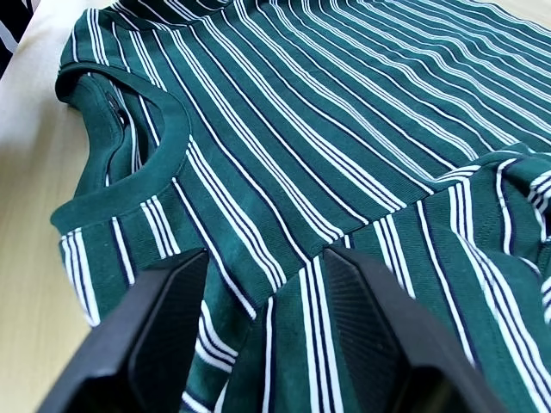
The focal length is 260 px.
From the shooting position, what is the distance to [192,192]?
0.157m

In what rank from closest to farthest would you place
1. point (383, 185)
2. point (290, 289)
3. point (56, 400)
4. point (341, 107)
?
point (56, 400), point (290, 289), point (383, 185), point (341, 107)

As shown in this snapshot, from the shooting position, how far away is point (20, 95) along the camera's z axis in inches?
8.92

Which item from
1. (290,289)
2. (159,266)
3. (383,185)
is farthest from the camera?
(383,185)

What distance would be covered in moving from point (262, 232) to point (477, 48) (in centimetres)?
29.5

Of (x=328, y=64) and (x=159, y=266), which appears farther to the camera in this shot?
(x=328, y=64)

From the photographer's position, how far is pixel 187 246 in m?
0.135

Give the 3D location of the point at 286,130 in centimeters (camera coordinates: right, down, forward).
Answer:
(0.9, -6.8, 19.1)

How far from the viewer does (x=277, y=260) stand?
0.433 feet

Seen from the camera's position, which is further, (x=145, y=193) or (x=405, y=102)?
(x=405, y=102)

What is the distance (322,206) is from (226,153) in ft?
0.247

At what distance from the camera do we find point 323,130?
19.0cm

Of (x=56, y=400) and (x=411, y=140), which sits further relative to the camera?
(x=411, y=140)

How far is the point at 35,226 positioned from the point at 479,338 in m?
0.231

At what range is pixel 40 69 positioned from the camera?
0.814ft

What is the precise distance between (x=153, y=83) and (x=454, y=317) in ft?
0.855

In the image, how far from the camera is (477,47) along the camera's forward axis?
25.6 cm

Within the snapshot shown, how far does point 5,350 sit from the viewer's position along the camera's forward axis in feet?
0.392

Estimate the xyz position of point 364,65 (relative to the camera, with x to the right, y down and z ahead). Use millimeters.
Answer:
(83, -144, 239)

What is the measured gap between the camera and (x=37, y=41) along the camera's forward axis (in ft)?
0.919

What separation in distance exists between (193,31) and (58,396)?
33.1cm

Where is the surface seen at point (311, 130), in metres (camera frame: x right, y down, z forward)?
(0.027, -0.068, 0.190)
